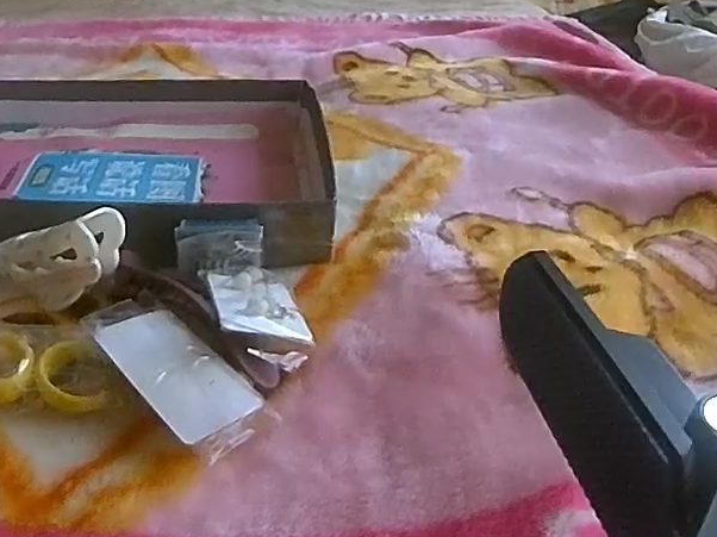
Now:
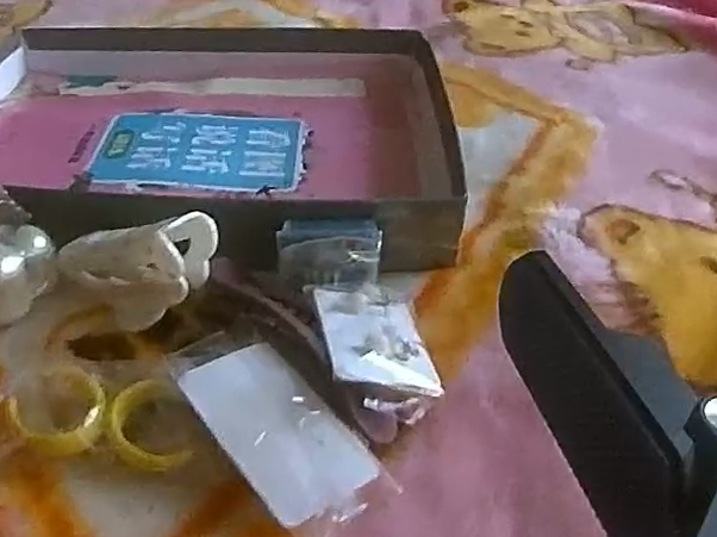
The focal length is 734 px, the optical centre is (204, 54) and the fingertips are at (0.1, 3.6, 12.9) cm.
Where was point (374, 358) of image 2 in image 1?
[256, 317]
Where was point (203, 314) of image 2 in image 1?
[113, 297]
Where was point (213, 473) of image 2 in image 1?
[125, 412]
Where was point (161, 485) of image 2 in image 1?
[81, 423]
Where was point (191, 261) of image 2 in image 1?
[104, 249]
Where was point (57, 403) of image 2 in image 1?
out of view
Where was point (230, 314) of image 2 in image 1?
[136, 292]
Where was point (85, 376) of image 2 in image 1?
[16, 339]
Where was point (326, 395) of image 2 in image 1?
[217, 347]
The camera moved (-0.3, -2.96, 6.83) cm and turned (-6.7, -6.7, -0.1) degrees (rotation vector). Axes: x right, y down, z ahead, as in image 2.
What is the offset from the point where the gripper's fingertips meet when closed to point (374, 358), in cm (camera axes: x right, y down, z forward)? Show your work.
Match in image 1: (256, 317)
Lens distortion: too large to triangulate
Depth by eye ≈ 23.9 cm
Right of the camera ≈ 6.0 cm
Down from the camera ≈ 10.8 cm
Offset = (right, down, depth) - fingertips = (6.0, 10.8, 23.9) - (0.1, 3.6, 12.9) = (5.9, 7.2, 11.0) cm
Between the fingers? no
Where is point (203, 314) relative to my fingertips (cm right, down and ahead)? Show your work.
Match in image 1: (113, 297)
Lens distortion: small
Without the rotation = (113, 297) rotated by (6.7, 6.7, 0.1) degrees = (201, 203)
Disparity in y = 203 - 314 = -111 px
Pixels from centre = 203 - 54 = 149 px
Depth = (focal length × move down - pixels from centre × move ahead) / disparity = (734 × (-2.96) - 149 × 6.83) / (-111) = (-2172.64 - 1017.67) / (-111) = -3190.31 / (-111) = 28.7 cm
Right of the camera ≈ -0.1 cm
Down from the camera ≈ 10.7 cm
Offset = (right, down, depth) - fingertips = (-0.1, 10.7, 28.7) - (0.1, 3.6, 12.9) = (-0.2, 7.1, 15.8) cm
Between the fingers? no
